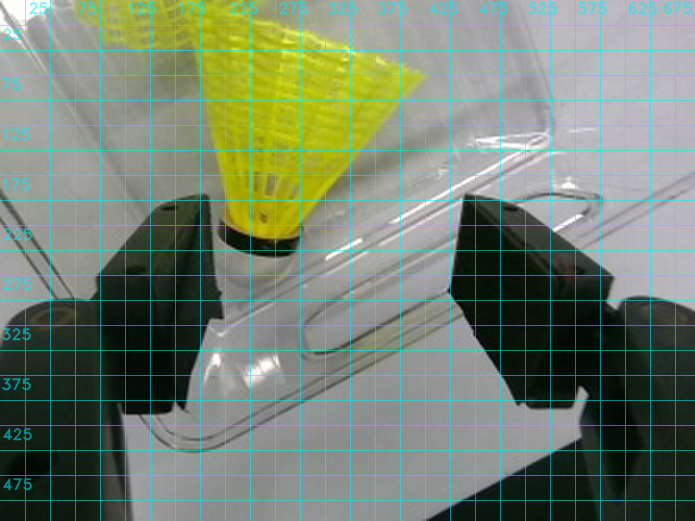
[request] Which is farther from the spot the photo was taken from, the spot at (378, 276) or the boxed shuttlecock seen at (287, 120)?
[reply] That's the spot at (378, 276).
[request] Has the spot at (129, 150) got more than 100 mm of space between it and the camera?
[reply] yes
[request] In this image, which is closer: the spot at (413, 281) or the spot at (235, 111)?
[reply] That would be the spot at (235, 111).
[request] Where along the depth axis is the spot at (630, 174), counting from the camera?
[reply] That's 196 mm.
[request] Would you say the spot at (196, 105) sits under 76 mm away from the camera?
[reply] no
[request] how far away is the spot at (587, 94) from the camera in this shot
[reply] Roughly 184 mm from the viewpoint.
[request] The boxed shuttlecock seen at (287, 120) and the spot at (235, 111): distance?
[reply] Estimated: 14 mm.
